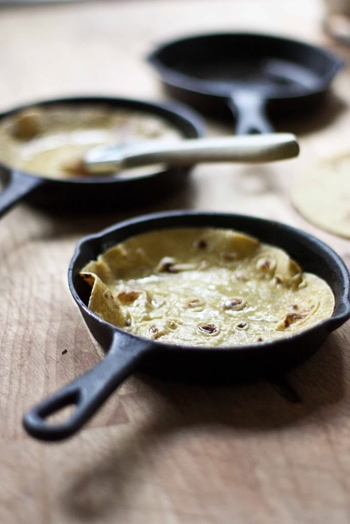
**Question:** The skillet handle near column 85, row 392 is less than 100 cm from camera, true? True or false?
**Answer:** True.

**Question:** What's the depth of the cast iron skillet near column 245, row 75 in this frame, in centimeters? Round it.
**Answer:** 97

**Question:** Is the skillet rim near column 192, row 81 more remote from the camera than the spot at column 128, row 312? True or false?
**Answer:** True.

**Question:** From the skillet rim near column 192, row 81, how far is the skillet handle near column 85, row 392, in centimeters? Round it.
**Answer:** 52

